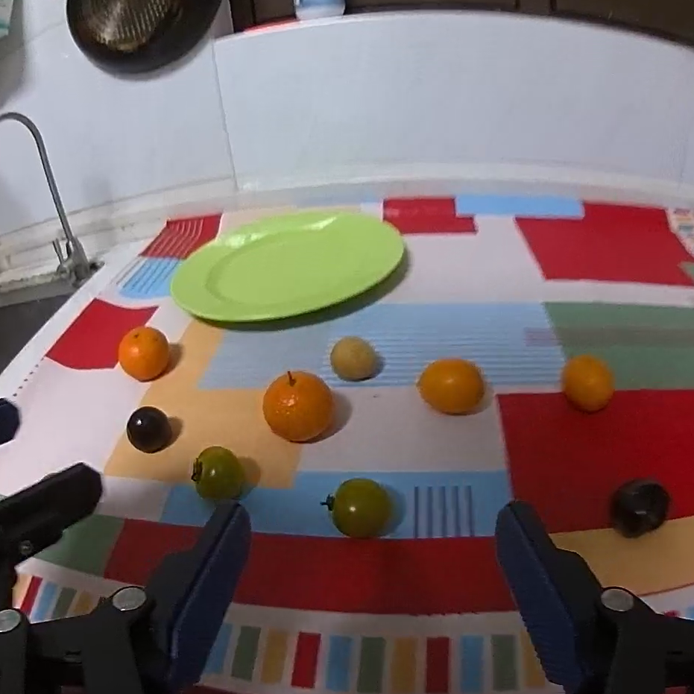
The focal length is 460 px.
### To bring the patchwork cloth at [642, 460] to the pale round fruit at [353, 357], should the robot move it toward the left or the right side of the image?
left

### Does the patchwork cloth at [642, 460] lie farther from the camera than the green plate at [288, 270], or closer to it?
closer

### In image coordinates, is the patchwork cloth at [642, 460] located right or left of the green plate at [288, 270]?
right

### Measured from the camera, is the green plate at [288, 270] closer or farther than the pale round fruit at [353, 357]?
farther

